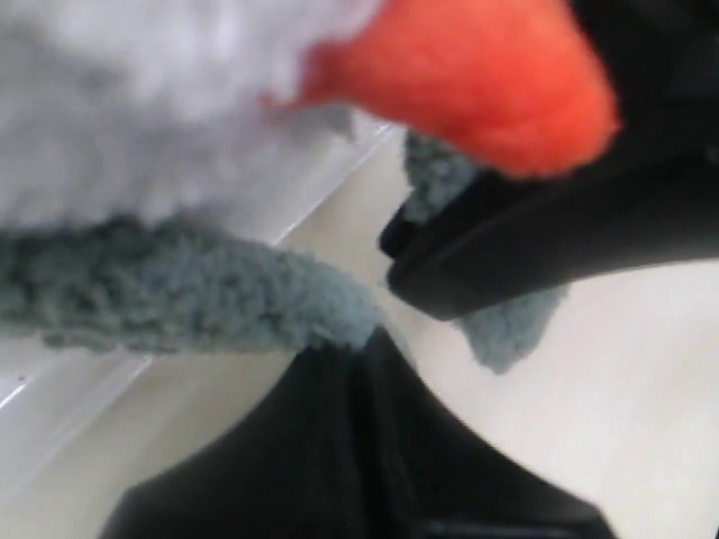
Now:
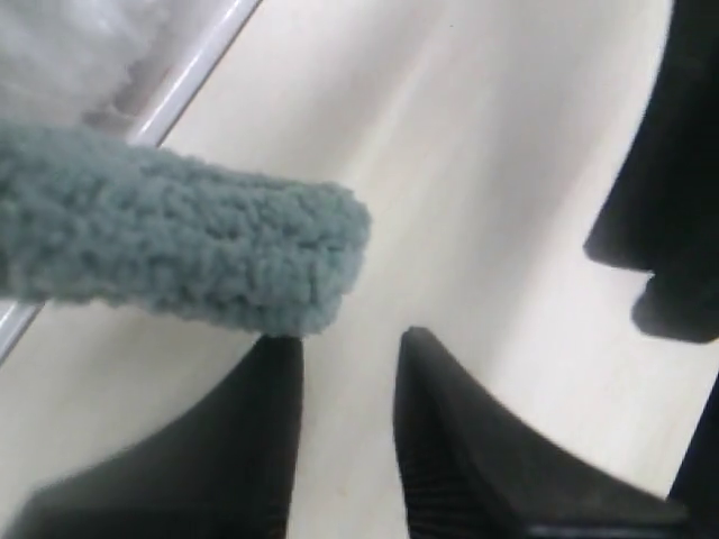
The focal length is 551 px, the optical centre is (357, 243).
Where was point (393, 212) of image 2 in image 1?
hidden
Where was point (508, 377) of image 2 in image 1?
out of view
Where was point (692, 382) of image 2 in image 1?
out of view
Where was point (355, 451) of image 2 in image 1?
out of view
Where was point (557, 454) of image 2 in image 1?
on the gripper
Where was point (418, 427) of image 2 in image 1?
on the gripper
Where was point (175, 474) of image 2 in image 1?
on the gripper
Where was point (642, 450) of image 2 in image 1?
out of view
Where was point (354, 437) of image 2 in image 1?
out of view
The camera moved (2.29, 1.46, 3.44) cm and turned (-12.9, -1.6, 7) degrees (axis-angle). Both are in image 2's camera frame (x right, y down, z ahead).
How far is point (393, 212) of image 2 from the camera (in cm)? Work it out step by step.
Match in image 1: hidden, so can't triangulate
Depth ~ 20.0 cm
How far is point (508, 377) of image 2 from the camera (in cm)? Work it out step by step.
Match in image 1: out of view, so can't triangulate
Depth ~ 21.7 cm
